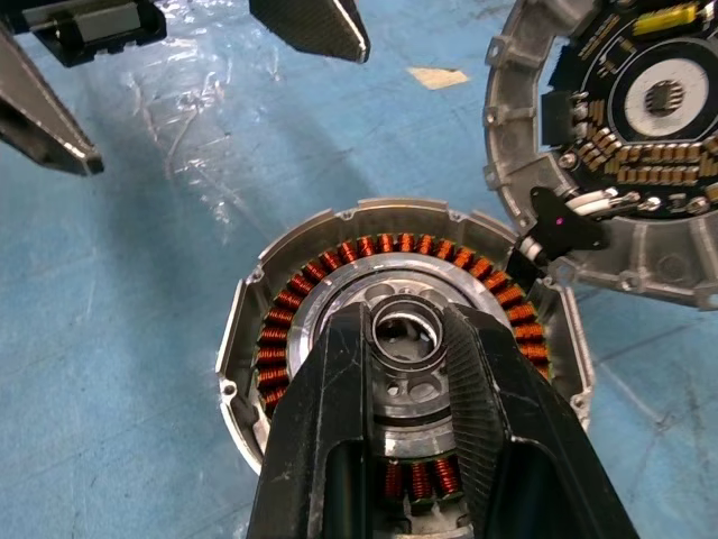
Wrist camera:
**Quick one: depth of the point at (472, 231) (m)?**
0.130m

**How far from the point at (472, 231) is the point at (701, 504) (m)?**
0.093m

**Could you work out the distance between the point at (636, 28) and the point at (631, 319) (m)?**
0.091m

